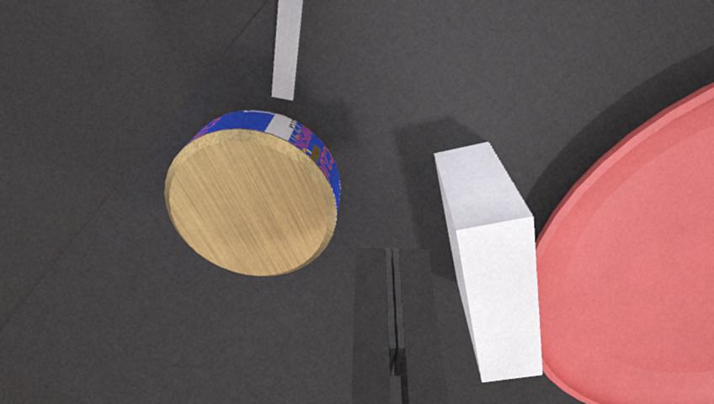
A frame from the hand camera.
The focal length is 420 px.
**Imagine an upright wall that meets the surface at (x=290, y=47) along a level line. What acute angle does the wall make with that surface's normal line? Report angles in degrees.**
0

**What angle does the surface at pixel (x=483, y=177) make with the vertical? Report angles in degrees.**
0

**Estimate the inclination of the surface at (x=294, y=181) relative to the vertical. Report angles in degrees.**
90

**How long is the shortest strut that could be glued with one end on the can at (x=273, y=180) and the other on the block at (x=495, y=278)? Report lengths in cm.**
5.1

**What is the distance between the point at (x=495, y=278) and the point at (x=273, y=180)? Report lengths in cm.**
10.6

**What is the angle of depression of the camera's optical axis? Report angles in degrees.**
59

